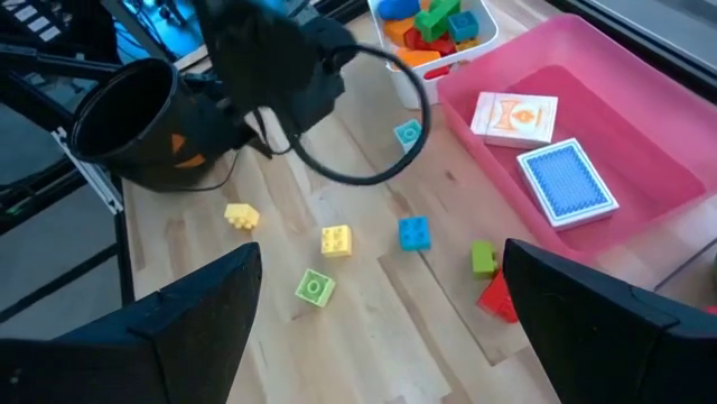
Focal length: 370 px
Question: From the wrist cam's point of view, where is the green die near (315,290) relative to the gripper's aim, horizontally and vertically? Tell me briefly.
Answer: Just 2 in left and 7 in down.

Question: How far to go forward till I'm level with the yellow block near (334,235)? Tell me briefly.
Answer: 12 in along the approach axis.

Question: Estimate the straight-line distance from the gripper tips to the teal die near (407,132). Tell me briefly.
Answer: 15 in from the fingertips.

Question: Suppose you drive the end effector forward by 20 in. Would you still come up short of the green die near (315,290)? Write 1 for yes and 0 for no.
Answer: 0

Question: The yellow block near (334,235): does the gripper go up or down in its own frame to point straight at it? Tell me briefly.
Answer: It's down.

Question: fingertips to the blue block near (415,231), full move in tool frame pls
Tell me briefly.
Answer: Shift 2 in right, 5 in down and 11 in forward.

